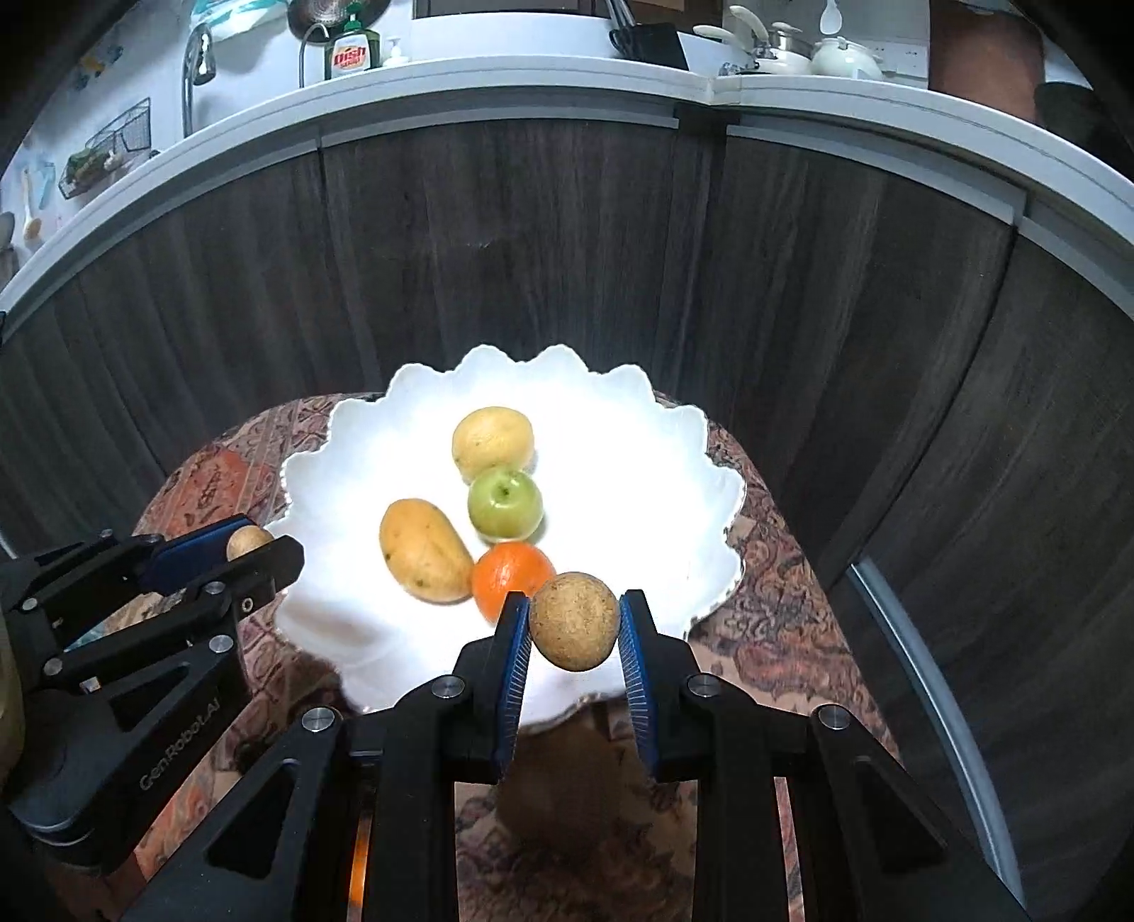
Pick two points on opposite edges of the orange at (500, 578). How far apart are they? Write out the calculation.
Physical size ≈ 4.4 cm
Endpoints: (474, 598), (540, 550)
Size in the image = √((540 − 474)² + (598 − 550)²) = 82 px
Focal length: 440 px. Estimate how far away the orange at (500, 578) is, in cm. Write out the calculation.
Depth = focal length × physical size / size in the image = 440 × 4.4 / 82 = 23.6 cm
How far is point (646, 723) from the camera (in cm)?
7.5
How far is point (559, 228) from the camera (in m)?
0.440
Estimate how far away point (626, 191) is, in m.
0.422
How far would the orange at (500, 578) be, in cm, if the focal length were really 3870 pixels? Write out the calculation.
Depth = focal length × physical size / size in the image = 3870 × 4.4 / 82 = 207.7 cm
